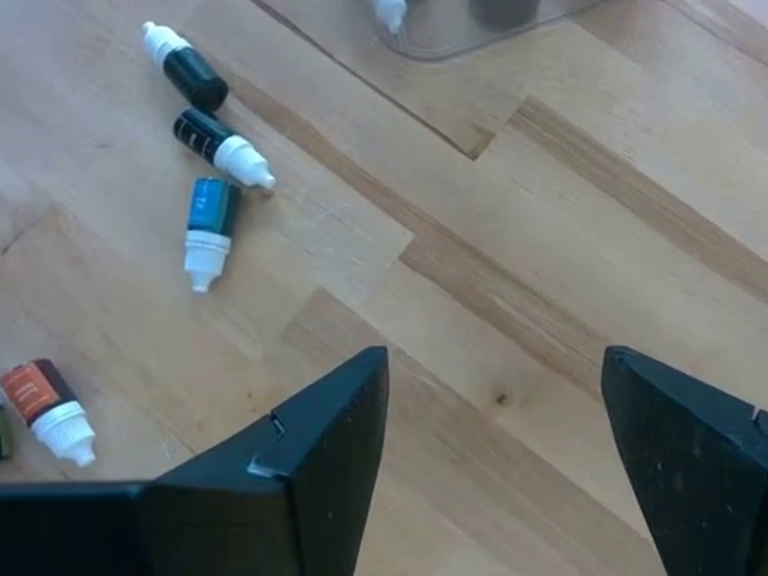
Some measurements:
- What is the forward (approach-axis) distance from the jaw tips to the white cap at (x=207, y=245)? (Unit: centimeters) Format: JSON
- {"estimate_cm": 11.4}
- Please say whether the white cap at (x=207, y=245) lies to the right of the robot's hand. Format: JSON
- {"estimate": false}
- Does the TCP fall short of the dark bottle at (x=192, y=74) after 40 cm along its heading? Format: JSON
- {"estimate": false}
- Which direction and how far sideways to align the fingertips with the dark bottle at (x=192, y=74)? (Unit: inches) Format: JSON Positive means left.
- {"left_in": 5.1}
